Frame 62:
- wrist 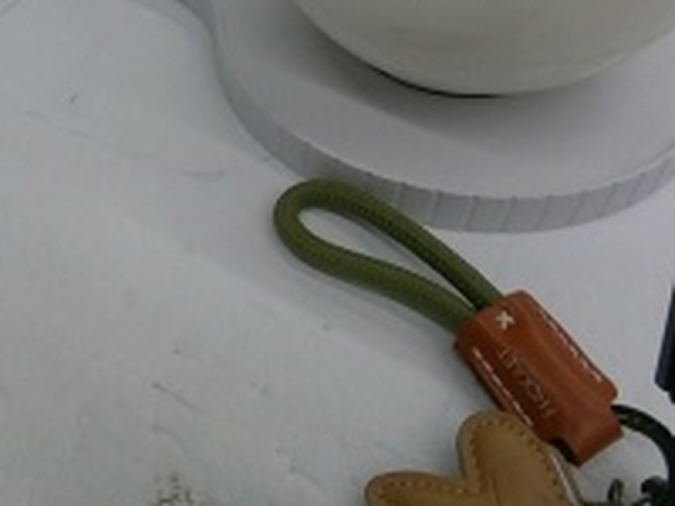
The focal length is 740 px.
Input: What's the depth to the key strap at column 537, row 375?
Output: The distance from the camera to the key strap at column 537, row 375 is 18.0 cm.
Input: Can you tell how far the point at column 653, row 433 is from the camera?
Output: Relative to the camera, the point at column 653, row 433 sits at a depth of 17.3 cm.
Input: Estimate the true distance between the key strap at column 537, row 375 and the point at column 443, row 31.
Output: The straight-line distance between the key strap at column 537, row 375 and the point at column 443, row 31 is 8.5 cm.
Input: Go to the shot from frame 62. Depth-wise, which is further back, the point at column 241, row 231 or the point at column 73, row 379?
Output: Comparing the point at column 241, row 231 with the point at column 73, row 379, the object at greater depth is the point at column 241, row 231.
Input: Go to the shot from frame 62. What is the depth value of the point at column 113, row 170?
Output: The distance between the camera and the point at column 113, row 170 comes out to 22.0 cm.
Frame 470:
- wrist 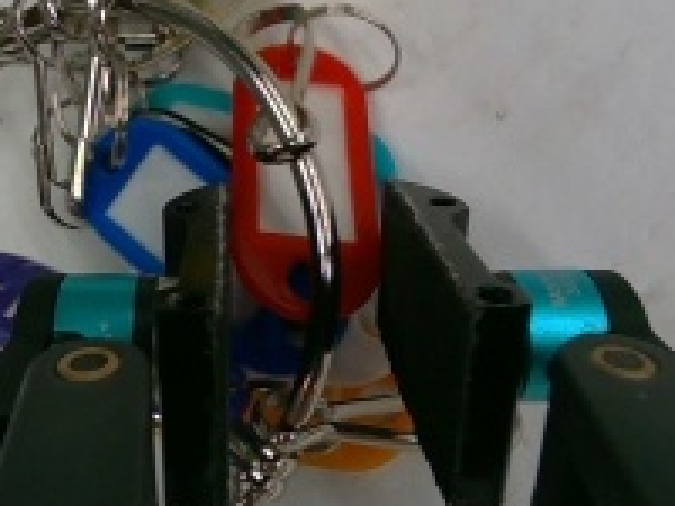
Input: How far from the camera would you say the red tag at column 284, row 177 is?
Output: The depth of the red tag at column 284, row 177 is 9.0 cm.
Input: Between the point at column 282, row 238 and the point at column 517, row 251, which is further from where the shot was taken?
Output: Comparing the point at column 282, row 238 and the point at column 517, row 251, the more distant object is the point at column 517, row 251.
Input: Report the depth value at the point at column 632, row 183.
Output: From the viewpoint of this photo, the point at column 632, row 183 is 11.7 cm away.
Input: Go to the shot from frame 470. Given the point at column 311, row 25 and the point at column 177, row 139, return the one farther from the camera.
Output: Depth comparison of the point at column 311, row 25 and the point at column 177, row 139: the farther is the point at column 311, row 25.
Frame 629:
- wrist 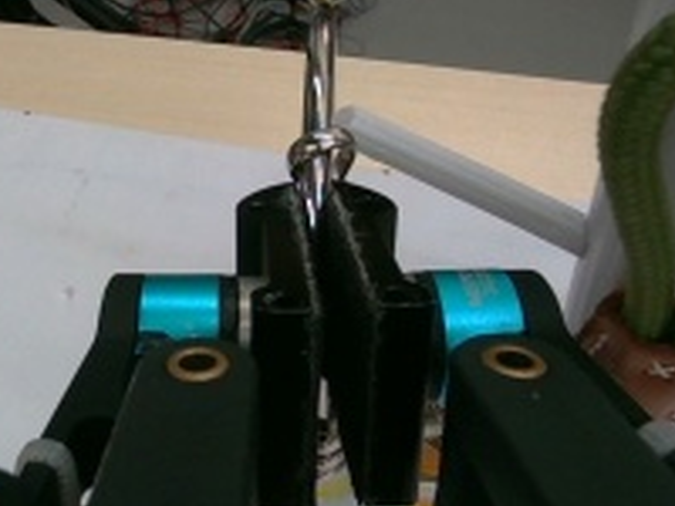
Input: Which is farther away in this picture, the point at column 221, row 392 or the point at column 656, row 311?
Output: Ranking the point at column 221, row 392 and the point at column 656, row 311 by depth, the farther comes out as the point at column 656, row 311.
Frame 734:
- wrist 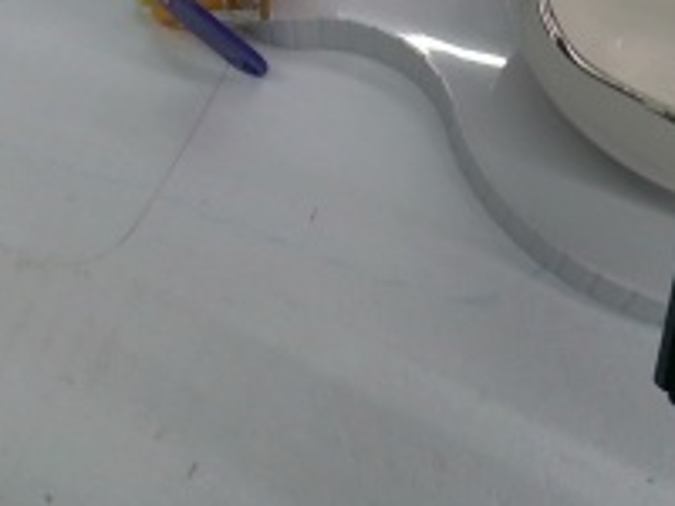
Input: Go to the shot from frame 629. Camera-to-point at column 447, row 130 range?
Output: The point at column 447, row 130 is at a depth of 34.7 cm.
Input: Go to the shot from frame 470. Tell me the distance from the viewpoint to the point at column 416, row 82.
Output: The camera is separated from the point at column 416, row 82 by 12.2 cm.
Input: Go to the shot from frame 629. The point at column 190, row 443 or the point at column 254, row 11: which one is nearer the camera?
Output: Looking at the point at column 190, row 443 and the point at column 254, row 11, the camera sits closer to the point at column 190, row 443.
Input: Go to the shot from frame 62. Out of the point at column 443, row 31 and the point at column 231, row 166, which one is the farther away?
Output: In terms of distance to the camera, between the point at column 443, row 31 and the point at column 231, row 166 the larger belongs to the point at column 231, row 166.
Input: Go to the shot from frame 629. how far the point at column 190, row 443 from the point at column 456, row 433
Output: The actual distance between the point at column 190, row 443 and the point at column 456, row 433 is close to 2.8 cm.
